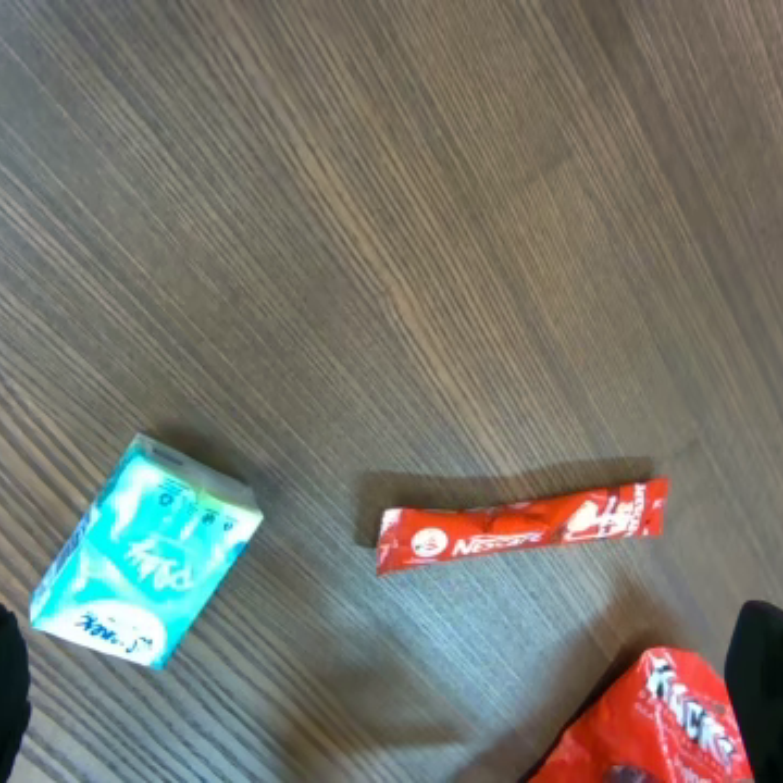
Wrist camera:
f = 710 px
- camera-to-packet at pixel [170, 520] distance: 10 inches
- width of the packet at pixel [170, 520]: 2 inches
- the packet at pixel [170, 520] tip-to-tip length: 3 inches
